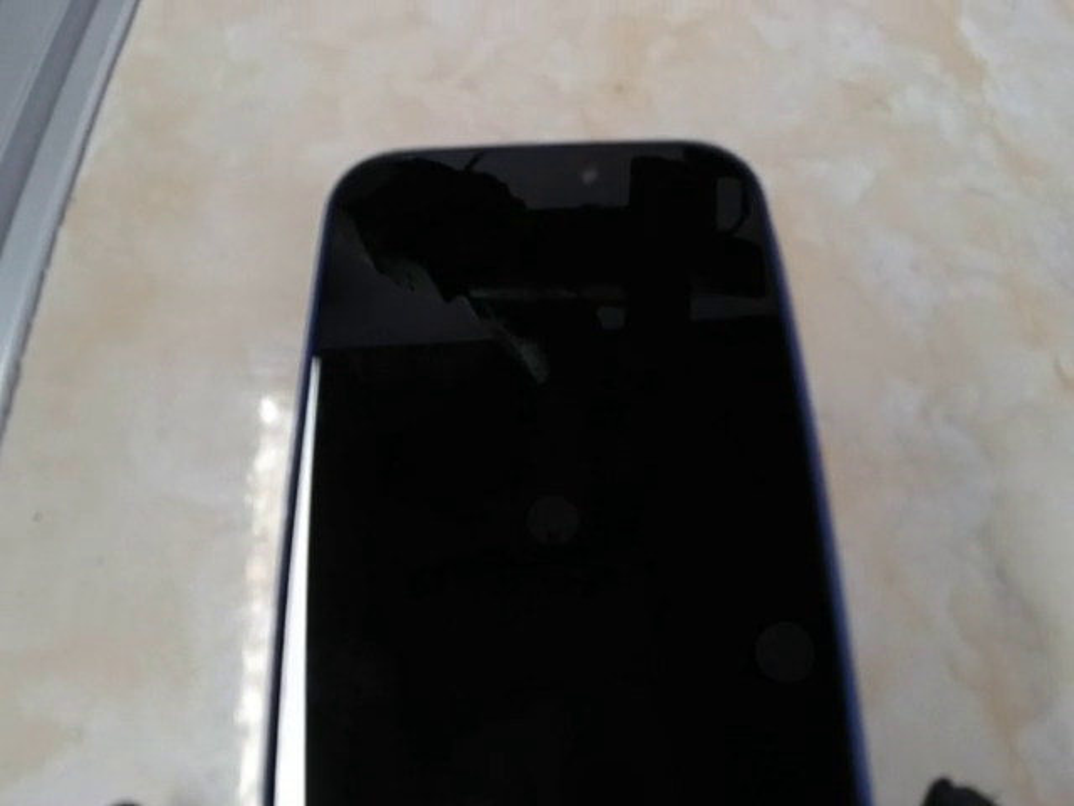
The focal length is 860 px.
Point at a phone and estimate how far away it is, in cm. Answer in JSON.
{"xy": [561, 595], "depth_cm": 10.2}
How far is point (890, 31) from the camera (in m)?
0.17
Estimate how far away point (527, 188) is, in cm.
13.4
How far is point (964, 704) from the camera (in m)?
0.10
